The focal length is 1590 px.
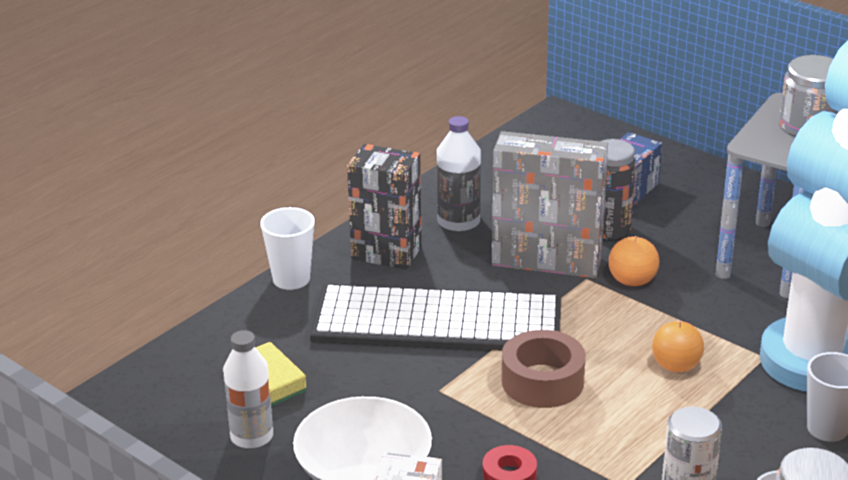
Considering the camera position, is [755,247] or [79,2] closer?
[755,247]

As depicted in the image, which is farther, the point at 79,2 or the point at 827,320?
the point at 79,2

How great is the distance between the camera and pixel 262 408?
6.795ft

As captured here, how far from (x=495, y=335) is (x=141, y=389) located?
504mm

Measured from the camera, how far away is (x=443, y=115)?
420.1 cm

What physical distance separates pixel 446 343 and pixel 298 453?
13.38 inches

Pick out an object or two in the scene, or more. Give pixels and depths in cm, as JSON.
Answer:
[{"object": "cup", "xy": [828, 396], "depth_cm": 204.5}, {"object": "keyboard", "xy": [430, 316], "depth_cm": 230.7}]

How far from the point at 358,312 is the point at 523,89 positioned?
82.58 inches

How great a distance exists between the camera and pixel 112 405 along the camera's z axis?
2176mm

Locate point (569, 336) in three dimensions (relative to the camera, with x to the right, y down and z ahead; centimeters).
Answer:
(20.3, 13.5, 221.1)

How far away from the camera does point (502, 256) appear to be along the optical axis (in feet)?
7.98

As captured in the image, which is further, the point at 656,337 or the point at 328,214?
the point at 328,214

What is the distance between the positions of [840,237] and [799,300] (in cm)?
12.6

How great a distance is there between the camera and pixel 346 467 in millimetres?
2057

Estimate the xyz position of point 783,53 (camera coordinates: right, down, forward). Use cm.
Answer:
(57.6, -29.9, 254.0)

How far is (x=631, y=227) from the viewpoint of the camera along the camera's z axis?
253.4cm

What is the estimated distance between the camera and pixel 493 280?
241.5cm

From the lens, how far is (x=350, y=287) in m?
2.37
